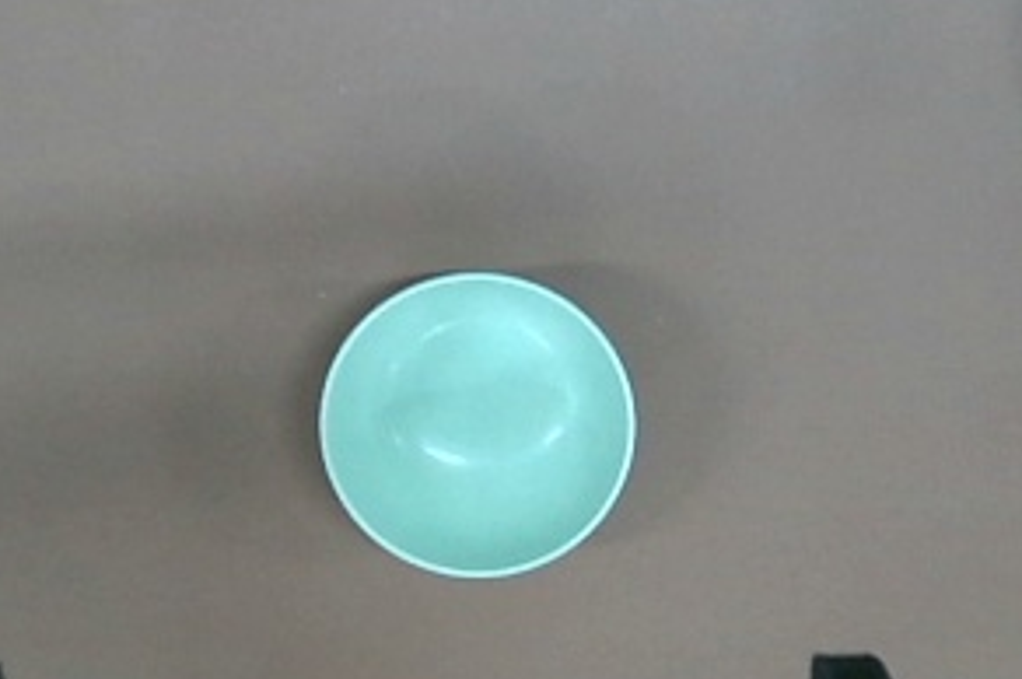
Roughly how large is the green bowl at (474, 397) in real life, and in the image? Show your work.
Physical size: about 13.8 cm
Edge pixels: (320, 425), (635, 425)
Size in pixels = 635 - 320 = 315 px
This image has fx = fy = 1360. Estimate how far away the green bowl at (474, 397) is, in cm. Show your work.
Distance from the camera = focal length * physical size / size in pixels = 1360 * 13.8 / 315 = 59.6 cm
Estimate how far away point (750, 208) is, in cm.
61.5
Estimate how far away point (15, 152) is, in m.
0.61
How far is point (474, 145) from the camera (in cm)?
61.3
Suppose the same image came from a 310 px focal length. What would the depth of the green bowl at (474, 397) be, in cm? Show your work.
Distance from the camera = focal length * physical size / size in pixels = 310 * 13.8 / 315 = 13.6 cm
